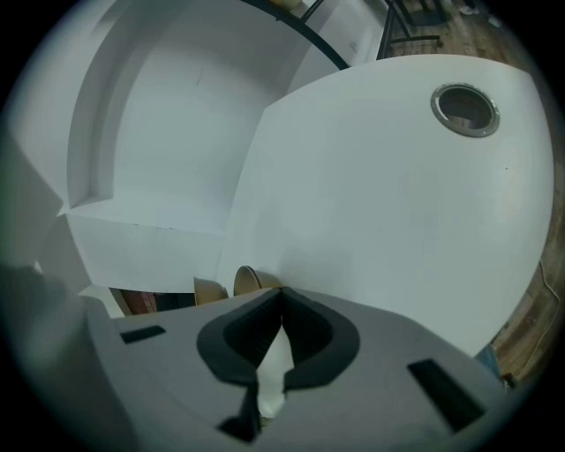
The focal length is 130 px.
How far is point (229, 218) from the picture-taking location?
0.49 meters

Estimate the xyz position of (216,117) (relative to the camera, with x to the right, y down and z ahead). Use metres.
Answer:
(-0.274, -0.437, 0.436)

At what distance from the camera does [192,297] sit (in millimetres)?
654

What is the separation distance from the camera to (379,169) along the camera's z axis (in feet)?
0.35

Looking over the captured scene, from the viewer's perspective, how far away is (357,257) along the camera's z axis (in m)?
0.12

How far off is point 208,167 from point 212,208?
157mm

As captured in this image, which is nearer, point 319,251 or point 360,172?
point 360,172

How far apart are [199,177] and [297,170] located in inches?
16.19

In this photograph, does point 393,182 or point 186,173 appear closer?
point 393,182

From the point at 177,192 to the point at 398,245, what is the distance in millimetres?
596

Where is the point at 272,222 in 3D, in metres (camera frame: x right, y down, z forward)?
(-0.019, -0.001, 0.241)

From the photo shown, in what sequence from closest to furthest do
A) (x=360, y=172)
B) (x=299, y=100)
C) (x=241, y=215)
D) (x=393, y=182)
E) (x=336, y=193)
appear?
(x=393, y=182)
(x=360, y=172)
(x=336, y=193)
(x=299, y=100)
(x=241, y=215)

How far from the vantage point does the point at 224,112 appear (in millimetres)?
439

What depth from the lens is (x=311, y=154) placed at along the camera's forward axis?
18.2cm

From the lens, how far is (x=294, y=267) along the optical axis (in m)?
0.18

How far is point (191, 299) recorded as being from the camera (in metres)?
0.65
